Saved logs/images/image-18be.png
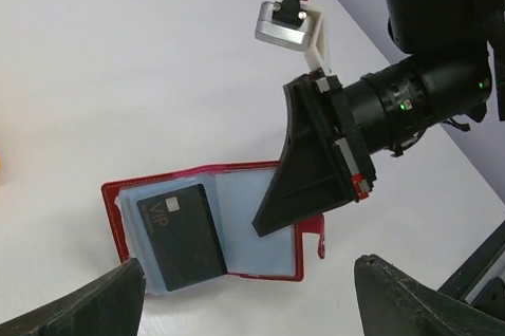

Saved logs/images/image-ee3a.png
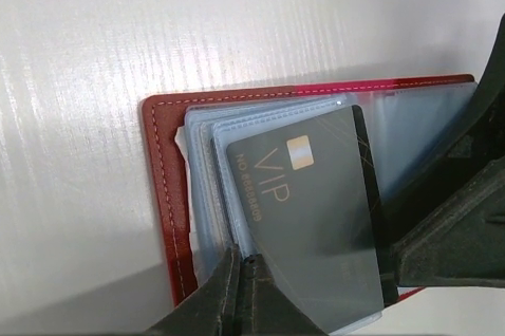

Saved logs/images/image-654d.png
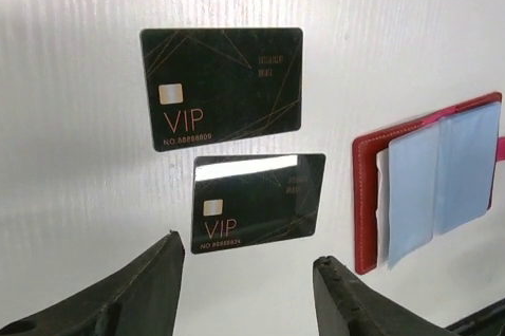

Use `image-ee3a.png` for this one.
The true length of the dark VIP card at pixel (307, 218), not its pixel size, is 8.3 centimetres.
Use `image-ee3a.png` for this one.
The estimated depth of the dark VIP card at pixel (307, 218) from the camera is 15.4 centimetres.
